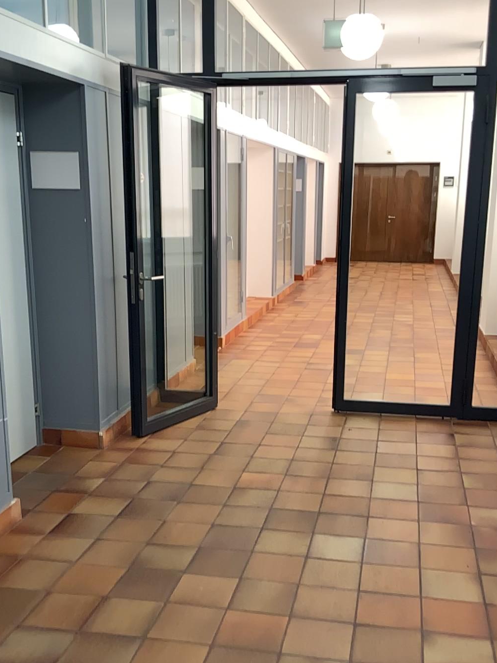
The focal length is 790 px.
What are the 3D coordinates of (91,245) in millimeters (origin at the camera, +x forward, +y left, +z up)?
(4864, 956, 519)

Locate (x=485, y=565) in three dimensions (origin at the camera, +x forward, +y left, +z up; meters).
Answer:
(3.40, -1.04, -1.02)

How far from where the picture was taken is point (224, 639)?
9.25ft

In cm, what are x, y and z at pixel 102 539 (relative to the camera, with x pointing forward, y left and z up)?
(366, 68, -97)

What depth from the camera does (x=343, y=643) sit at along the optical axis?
2798 mm

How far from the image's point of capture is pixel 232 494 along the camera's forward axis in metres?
4.22

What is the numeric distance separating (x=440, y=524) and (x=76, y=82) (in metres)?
3.17

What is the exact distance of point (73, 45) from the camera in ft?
14.3

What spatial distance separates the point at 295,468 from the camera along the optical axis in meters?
4.60

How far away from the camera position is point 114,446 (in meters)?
4.95

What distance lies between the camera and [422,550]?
139 inches

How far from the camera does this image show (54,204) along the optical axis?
477cm

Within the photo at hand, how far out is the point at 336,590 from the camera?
3.18 metres
